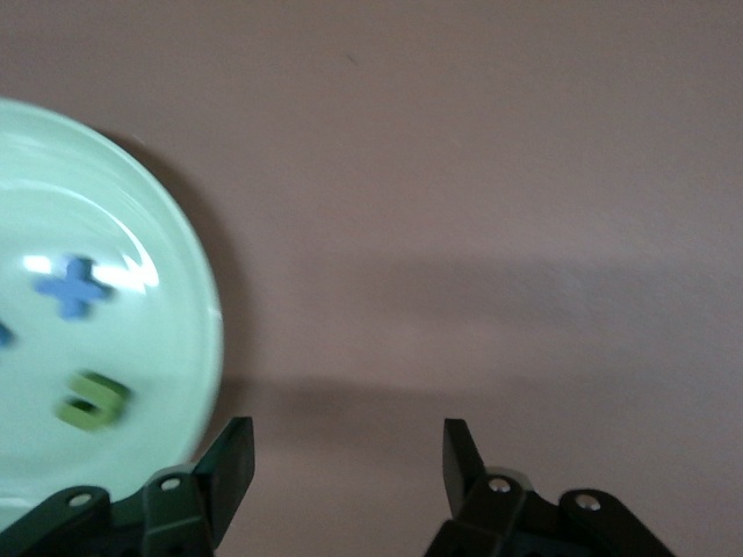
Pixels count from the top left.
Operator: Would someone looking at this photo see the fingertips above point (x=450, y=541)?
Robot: yes
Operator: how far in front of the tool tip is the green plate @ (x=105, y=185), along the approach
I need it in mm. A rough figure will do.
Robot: 47 mm
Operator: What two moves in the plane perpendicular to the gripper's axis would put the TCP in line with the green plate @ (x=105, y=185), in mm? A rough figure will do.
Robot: 112 mm to the left / 103 mm up
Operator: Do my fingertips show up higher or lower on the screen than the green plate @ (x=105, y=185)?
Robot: lower
